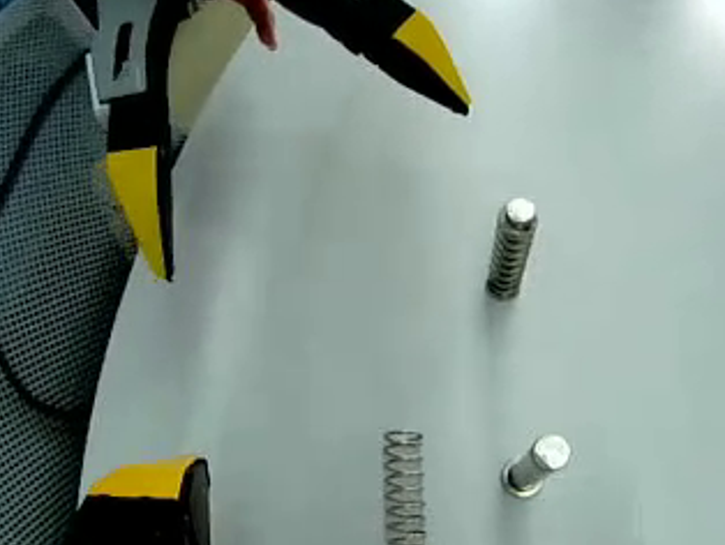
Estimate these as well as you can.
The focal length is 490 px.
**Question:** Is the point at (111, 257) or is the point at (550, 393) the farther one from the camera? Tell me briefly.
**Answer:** It's the point at (111, 257).

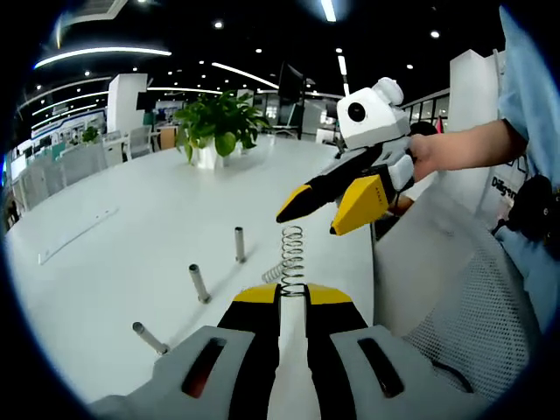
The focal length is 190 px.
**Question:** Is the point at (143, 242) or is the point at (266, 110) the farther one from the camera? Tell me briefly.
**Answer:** It's the point at (266, 110).

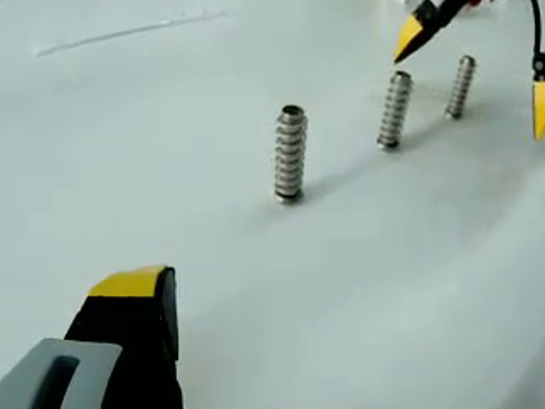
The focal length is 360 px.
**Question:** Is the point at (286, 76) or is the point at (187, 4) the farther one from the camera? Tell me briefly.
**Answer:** It's the point at (187, 4).

